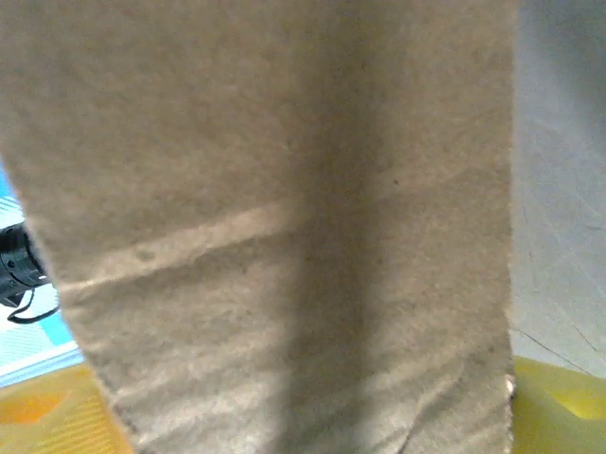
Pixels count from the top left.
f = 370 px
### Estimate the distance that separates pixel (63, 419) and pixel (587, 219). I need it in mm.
111 mm

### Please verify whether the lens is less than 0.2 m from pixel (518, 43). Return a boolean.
true

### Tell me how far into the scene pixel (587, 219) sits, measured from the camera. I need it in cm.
About 8 cm from the camera.

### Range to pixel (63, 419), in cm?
I'd estimate 6 cm.

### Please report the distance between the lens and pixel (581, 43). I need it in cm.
7 cm.

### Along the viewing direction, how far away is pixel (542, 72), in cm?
8 cm.

